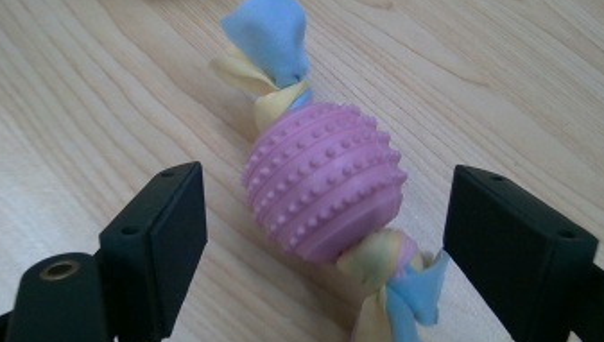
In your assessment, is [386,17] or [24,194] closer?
[24,194]

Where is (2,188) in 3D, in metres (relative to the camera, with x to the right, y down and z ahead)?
(-0.123, 0.007, 0.156)

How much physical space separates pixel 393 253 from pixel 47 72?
0.553 feet

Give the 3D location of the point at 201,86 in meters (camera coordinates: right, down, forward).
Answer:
(-0.047, -0.039, 0.181)

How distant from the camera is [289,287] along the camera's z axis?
0.159m

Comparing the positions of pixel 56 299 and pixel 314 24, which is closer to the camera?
pixel 56 299

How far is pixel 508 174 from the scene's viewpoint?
18.8 centimetres

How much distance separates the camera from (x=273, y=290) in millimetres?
157

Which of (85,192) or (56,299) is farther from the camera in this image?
(85,192)

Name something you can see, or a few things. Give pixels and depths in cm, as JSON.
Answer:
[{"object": "pink knobbed ball toy", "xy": [325, 194], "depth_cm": 11.8}]

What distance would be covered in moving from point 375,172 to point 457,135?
0.293 feet

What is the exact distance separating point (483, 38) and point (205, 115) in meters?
0.152

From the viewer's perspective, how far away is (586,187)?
19.1 centimetres

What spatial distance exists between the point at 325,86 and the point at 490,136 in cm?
8.4

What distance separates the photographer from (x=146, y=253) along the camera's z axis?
0.225 feet

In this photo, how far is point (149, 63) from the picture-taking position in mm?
181

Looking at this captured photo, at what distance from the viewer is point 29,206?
156mm

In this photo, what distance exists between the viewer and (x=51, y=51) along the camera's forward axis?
17.7cm
